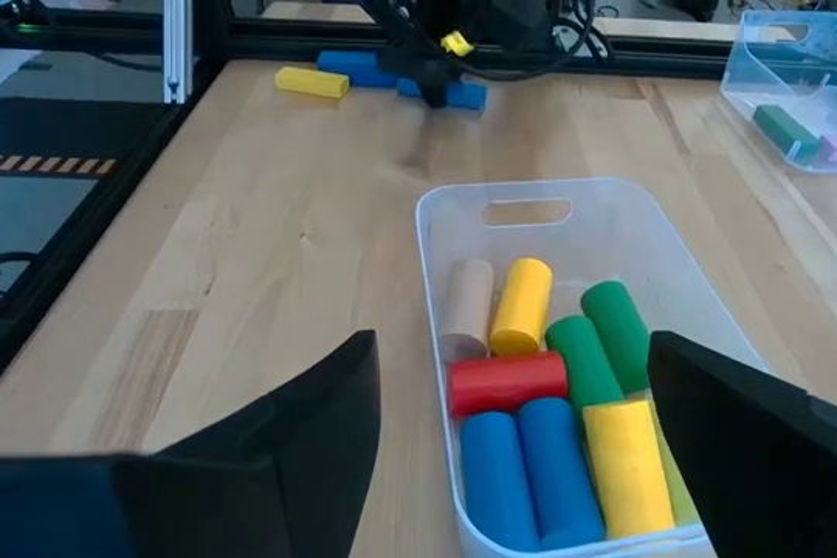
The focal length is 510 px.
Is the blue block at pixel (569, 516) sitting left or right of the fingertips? right
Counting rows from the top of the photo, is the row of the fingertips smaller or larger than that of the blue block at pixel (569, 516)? smaller
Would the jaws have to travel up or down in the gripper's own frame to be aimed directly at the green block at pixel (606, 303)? down
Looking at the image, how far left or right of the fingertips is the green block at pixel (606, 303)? right: 7.1 cm
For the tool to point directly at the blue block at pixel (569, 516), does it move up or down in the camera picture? down
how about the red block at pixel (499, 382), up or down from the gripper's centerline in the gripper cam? down
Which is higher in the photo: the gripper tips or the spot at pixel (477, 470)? the gripper tips
